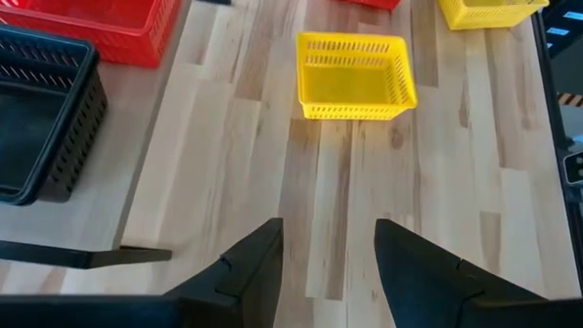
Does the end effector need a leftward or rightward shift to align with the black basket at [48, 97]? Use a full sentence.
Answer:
For alignment with the black basket at [48, 97], the direction of travel is left.
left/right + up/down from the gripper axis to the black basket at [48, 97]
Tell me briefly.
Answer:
It's 21.9 cm left and 3.1 cm up.
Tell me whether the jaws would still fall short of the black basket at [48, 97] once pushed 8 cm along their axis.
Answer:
yep
